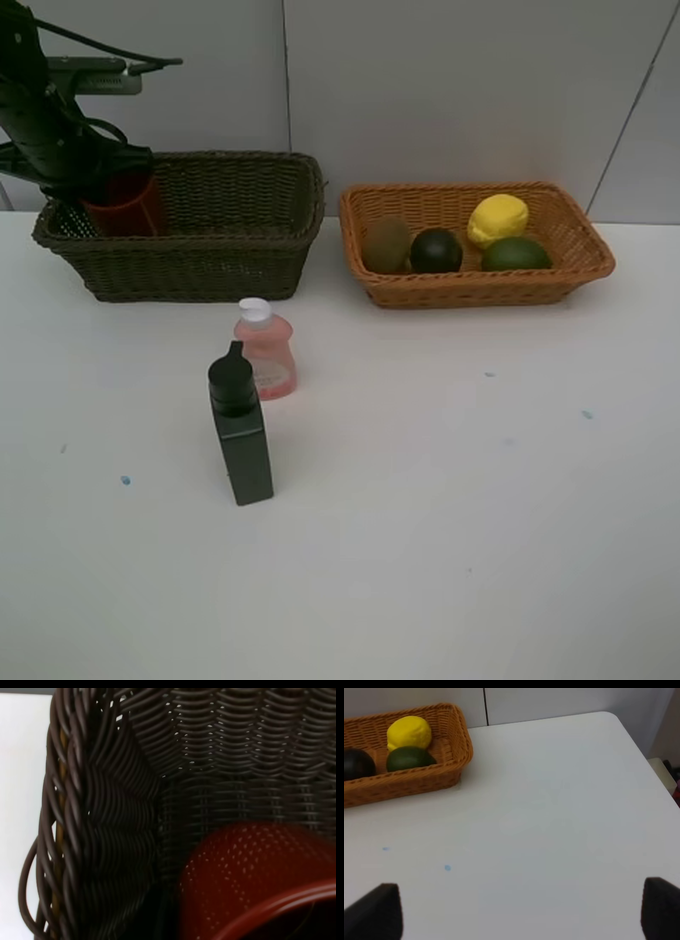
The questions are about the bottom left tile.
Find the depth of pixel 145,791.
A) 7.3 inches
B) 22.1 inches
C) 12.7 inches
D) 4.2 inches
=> A
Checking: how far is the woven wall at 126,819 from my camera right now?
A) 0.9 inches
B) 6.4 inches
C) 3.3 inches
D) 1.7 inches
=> B
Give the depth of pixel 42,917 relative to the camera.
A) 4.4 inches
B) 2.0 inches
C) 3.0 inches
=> A
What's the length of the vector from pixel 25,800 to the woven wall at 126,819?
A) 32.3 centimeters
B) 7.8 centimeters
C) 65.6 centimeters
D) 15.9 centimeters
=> B
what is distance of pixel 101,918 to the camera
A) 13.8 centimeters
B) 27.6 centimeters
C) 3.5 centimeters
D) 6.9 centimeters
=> A
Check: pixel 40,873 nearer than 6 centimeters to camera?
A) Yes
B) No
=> B
